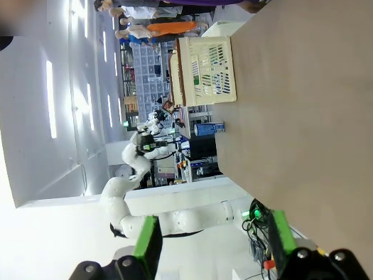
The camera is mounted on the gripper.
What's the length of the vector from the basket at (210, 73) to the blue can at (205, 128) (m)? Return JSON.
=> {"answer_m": 0.263}
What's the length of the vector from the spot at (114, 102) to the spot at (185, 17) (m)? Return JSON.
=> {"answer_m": 2.878}
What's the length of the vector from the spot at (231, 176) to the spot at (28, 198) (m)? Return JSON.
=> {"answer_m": 1.902}
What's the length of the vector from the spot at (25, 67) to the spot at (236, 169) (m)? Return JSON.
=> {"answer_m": 2.251}
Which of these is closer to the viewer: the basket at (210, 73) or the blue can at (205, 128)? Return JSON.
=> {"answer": "basket"}
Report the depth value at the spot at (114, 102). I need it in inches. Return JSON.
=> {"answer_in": 225.5}
